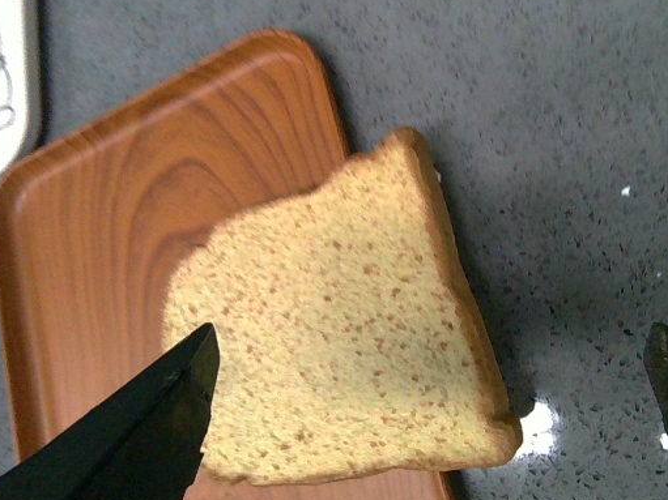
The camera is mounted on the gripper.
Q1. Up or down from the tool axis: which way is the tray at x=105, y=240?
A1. down

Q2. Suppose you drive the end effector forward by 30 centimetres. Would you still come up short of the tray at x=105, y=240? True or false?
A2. false

